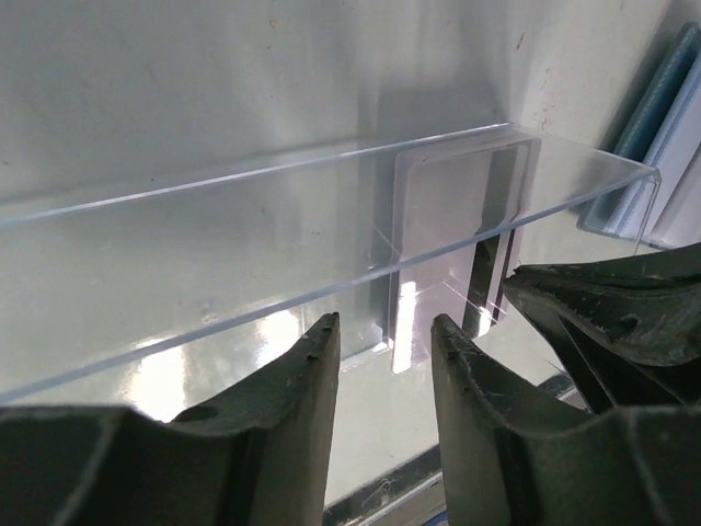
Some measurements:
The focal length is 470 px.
Q1. Compute the depth of the teal-blue card holder at column 678, row 121 in camera coordinates. Measure in centimeters. Round it. Say it as you would aloud.
A1. Twenty-one centimetres.

Q2. If you stretched a string from the credit cards at column 459, row 214 straight to the teal-blue card holder at column 678, row 121, how long would it be? Measure in centimeters. Round it. Say it as you would aloud.
A2. Fourteen centimetres.

Q3. I'd like to know the distance between point column 121, row 145 and point column 26, row 259. Measure in centimeters. Round it. Say it as you would aloud.
A3. Four centimetres.

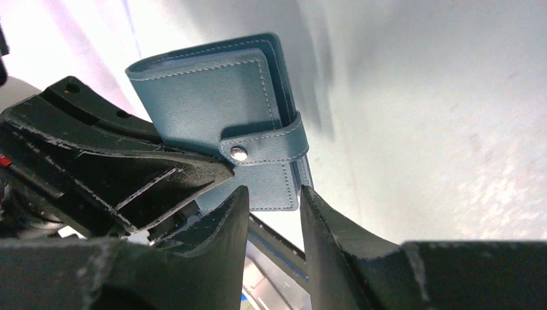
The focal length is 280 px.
Q4. Compute the depth of the card holder at column 220, row 97 in camera coordinates. Measure in centimeters. Round it. Say it as you would aloud.
A4. Thirteen centimetres.

Q5. If you stretched a string from point column 391, row 200 straight to point column 288, row 239, how long would it be? Measure in centimeters. Round it. Say it as you would aloud.
A5. Twenty-three centimetres.

Q6. I'd like to know the distance between point column 446, row 169 and the card holder at column 220, row 97. Measure in centimeters. Round it. Say it as you would aloud.
A6. Eleven centimetres.

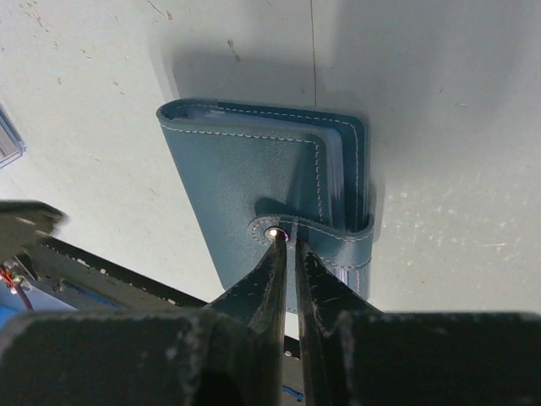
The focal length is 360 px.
Q7. Compute the depth of the snap at column 275, row 233 in camera coordinates. Measure in centimeters. Round it. Say it as you would aloud.
A7. Fifteen centimetres.

Q8. If you stretched a string from point column 122, row 74 straight to the snap at column 275, row 233, how long would it be? Measure in centimeters. Round it. Say it as you would aloud.
A8. Nine centimetres.

Q9. I'd like to know the distance between point column 479, row 376 and point column 210, row 250. Measure in centimeters. Round it. Say it as you would aloud.
A9. Sixteen centimetres.

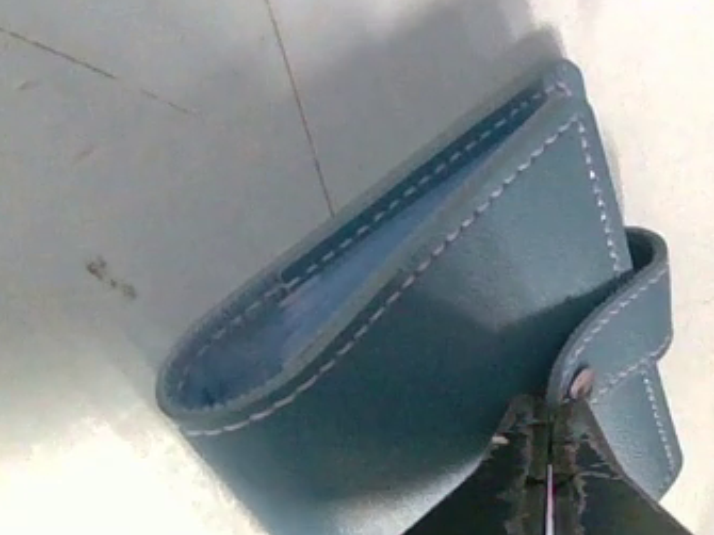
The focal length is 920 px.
Q10. Compute the depth of point column 177, row 205 in camera coordinates. Measure in centimeters. Round it. Say it as you would aloud.
A10. Twelve centimetres.

Q11. If you stretched a string from point column 235, row 403 straight to point column 508, row 348, how long would it be? Measure in centimeters. Round it. Say it as you would aloud.
A11. Four centimetres.

Q12. I'd like to know the distance between the card holder at column 399, row 303 and point column 177, row 205. Measure in centimeters. Round it. Say it as you would aloud.
A12. Three centimetres.

